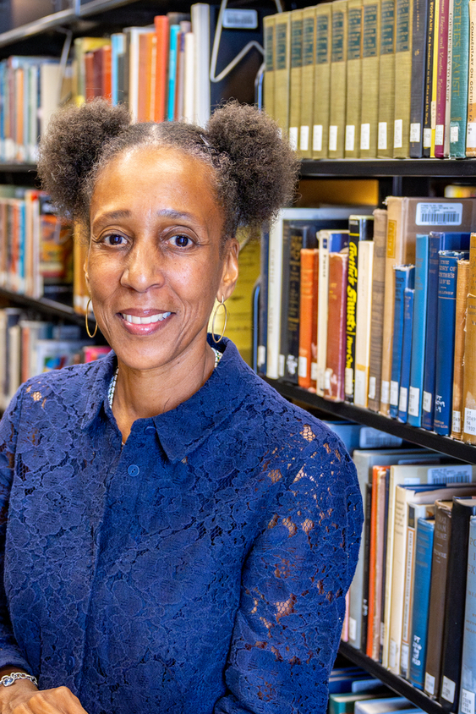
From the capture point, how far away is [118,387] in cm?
154

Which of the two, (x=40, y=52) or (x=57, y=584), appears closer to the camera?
(x=57, y=584)

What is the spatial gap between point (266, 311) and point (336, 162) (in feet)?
1.24

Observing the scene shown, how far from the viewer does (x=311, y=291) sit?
2123 mm

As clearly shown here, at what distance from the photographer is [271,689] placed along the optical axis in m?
1.28

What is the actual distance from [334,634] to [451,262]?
60cm

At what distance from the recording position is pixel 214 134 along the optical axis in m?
1.57

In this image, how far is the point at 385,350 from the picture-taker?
1.90 meters

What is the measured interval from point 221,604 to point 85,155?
61 centimetres

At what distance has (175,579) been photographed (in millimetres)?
1357

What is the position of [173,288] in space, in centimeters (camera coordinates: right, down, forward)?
(-7, -8, 146)

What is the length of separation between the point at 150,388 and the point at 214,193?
24cm

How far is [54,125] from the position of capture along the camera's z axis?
5.43ft

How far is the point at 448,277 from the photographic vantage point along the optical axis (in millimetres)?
1739

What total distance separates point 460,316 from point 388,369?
20cm

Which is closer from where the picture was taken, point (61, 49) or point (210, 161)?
point (210, 161)

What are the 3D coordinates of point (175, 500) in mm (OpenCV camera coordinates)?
(-69, 158, 1389)

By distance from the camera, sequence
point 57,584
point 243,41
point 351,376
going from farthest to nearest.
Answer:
point 243,41
point 351,376
point 57,584

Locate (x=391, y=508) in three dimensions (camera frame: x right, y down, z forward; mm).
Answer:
(235, 232, 1951)

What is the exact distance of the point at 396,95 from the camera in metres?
1.88

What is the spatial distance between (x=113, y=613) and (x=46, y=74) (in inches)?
92.7

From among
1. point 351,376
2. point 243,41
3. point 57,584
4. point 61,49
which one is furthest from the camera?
point 61,49

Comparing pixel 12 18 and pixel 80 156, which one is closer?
pixel 80 156
